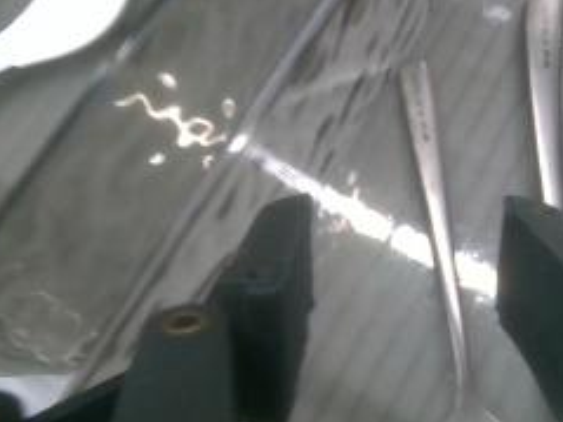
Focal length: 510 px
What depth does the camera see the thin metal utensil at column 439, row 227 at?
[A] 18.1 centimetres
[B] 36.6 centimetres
A
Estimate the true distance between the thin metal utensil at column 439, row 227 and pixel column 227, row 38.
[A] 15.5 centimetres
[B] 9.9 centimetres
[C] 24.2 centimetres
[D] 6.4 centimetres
B
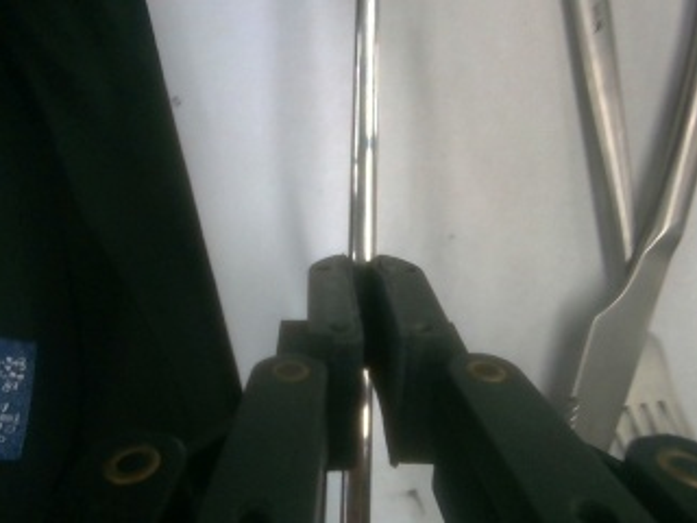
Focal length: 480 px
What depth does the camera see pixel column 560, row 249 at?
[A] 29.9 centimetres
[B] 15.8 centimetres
B
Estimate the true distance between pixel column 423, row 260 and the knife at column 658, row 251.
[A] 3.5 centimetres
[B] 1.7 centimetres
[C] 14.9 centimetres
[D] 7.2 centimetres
D
